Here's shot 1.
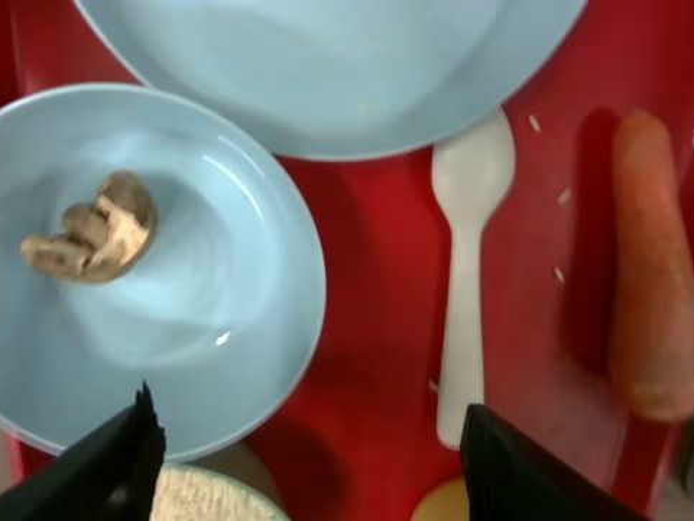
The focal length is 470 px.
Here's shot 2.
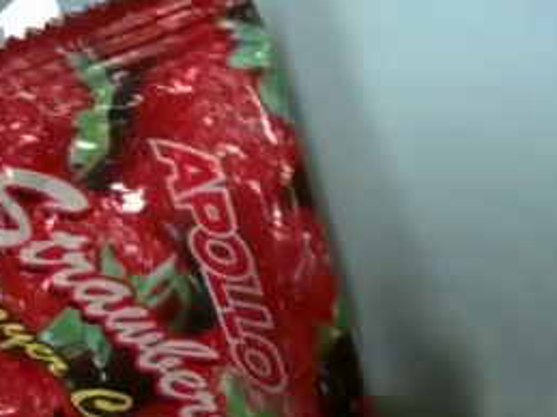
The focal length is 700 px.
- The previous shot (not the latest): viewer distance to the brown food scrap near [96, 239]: 141 mm.
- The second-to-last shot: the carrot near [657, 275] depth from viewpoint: 197 mm.
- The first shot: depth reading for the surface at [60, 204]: 152 mm.
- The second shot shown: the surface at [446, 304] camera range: 107 mm.
